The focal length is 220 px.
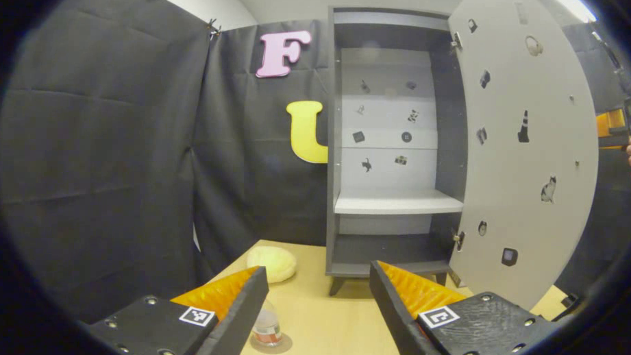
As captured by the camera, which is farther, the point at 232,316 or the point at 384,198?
the point at 384,198

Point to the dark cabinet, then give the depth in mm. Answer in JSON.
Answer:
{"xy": [393, 136], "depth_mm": 769}

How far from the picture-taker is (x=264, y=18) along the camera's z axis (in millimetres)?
2046

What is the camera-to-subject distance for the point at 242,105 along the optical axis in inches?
39.18

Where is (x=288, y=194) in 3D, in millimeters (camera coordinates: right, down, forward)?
(-122, 88, 993)

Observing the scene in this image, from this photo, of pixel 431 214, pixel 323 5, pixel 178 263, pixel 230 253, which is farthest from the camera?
pixel 323 5

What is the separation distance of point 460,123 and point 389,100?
317 millimetres

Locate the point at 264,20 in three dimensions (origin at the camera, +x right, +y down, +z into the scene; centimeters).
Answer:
(-68.6, -226.4, 207.6)

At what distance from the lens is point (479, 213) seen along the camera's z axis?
0.403m

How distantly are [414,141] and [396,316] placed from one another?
78.3 cm

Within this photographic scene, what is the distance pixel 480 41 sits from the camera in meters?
0.288

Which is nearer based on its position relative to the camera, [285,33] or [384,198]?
[384,198]

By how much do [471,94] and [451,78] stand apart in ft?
0.547

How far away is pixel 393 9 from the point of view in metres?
0.428

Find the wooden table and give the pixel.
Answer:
(330,327)

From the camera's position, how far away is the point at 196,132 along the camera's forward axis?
38.88 inches

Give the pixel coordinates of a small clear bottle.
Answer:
[268,323]

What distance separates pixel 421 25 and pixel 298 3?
91.99 inches

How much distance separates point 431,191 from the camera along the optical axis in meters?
0.716

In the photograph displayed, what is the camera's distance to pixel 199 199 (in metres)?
1.006
